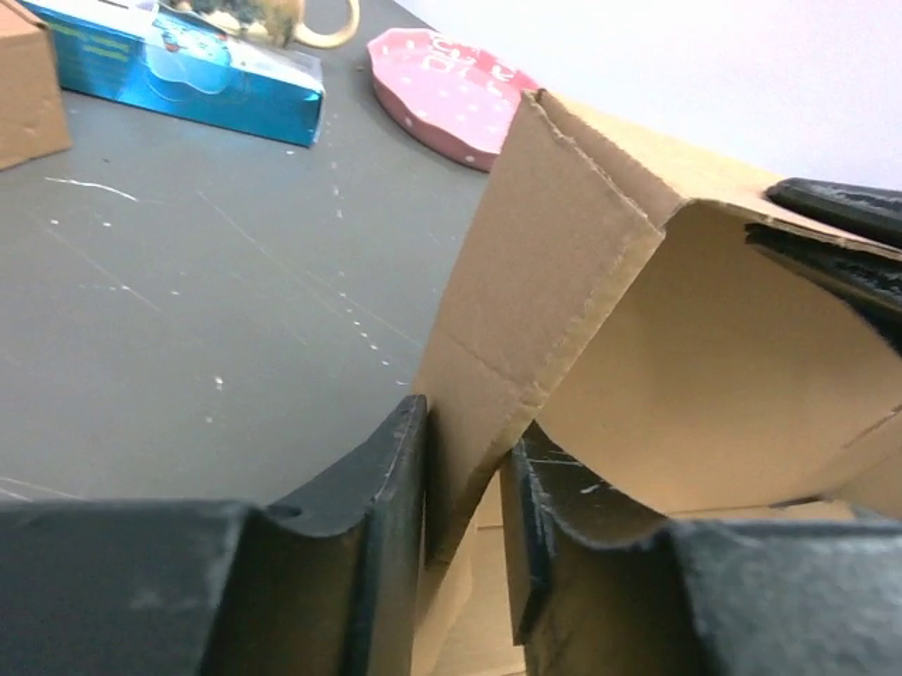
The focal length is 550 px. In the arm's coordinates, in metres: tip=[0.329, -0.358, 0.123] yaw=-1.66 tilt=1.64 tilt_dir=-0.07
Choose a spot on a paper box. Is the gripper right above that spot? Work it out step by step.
Paper box: pixel (136, 52)
Going straight down, the gripper lands at: (461, 409)
Offset right in the image ≈ -0.181 m
Offset up in the image ≈ 0.247 m
Image right, in the arm's axes = (cos(yaw), sin(yaw)) = (cos(-1.66), sin(-1.66)) = (-0.089, -0.996)
Image up, in the arm's axes = (-sin(yaw), cos(yaw)) = (0.996, -0.089)
Move = offset right × image right + offset up × image up = -0.181 × (-0.089, -0.996) + 0.247 × (0.996, -0.089) = (0.262, 0.158) m
New position = tip + move = (0.329, -0.358) + (0.262, 0.158) = (0.591, -0.200) m
Distance to move = √(0.262² + 0.158²) = 0.306 m
Lined up (within 0.02 m)? 0.306 ≥ 0.02, so no
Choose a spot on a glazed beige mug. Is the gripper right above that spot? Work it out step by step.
Glazed beige mug: pixel (274, 21)
Going straight down, the gripper lands at: (461, 409)
Offset right in the image ≈ -0.121 m
Offset up in the image ≈ 0.318 m
Image right, in the arm's axes = (cos(yaw), sin(yaw)) = (cos(-1.66), sin(-1.66)) = (-0.089, -0.996)
Image up, in the arm's axes = (-sin(yaw), cos(yaw)) = (0.996, -0.089)
Move = offset right × image right + offset up × image up = -0.121 × (-0.089, -0.996) + 0.318 × (0.996, -0.089) = (0.327, 0.092) m
New position = tip + move = (0.329, -0.358) + (0.327, 0.092) = (0.656, -0.266) m
Distance to move = √(0.327² + 0.092²) = 0.340 m
Lined up (within 0.02 m)? 0.340 ≥ 0.02, so no
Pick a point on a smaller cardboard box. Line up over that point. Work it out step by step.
Smaller cardboard box: pixel (33, 116)
Going straight down, the gripper lands at: (461, 409)
Offset right in the image ≈ -0.197 m
Offset up in the image ≈ 0.171 m
Image right, in the arm's axes = (cos(yaw), sin(yaw)) = (cos(-1.66), sin(-1.66)) = (-0.089, -0.996)
Image up, in the arm's axes = (-sin(yaw), cos(yaw)) = (0.996, -0.089)
Move = offset right × image right + offset up × image up = -0.197 × (-0.089, -0.996) + 0.171 × (0.996, -0.089) = (0.188, 0.181) m
New position = tip + move = (0.329, -0.358) + (0.188, 0.181) = (0.517, -0.177) m
Distance to move = √(0.188² + 0.181²) = 0.261 m
Lined up before the move (within 0.02 m)? 0.261 ≥ 0.02, so no
